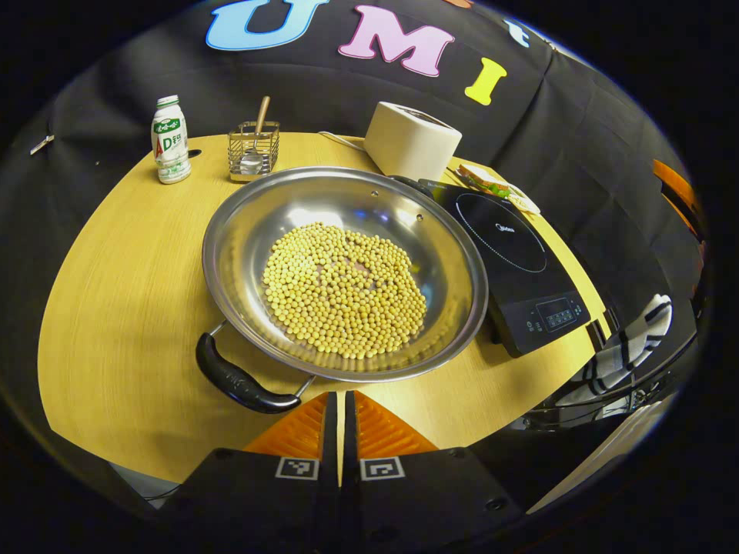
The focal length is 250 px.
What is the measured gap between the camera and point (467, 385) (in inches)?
9.36

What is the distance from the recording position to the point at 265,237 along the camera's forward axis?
24.8 centimetres

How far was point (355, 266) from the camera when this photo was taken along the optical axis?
275 mm

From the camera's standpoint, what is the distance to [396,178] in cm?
35.6

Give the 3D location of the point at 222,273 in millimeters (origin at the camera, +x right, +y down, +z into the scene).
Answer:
(-118, -4, 173)

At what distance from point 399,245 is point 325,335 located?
0.162 metres

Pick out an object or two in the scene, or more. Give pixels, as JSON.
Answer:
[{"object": "wooden table", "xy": [118, 308]}]

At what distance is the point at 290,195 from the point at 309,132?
1.609 feet

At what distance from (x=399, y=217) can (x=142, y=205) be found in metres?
0.408

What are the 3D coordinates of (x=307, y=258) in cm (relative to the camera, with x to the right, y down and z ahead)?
(-6.7, -2.4, 26.2)

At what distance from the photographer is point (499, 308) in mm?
250

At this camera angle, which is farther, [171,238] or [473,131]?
[473,131]

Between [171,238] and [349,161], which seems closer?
[171,238]

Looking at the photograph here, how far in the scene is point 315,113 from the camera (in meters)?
0.536

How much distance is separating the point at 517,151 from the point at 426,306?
40.02 inches

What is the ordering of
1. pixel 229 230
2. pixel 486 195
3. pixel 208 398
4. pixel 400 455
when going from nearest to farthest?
pixel 400 455 < pixel 208 398 < pixel 229 230 < pixel 486 195

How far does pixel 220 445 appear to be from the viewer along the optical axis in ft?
0.426

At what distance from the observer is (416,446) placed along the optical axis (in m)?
0.078
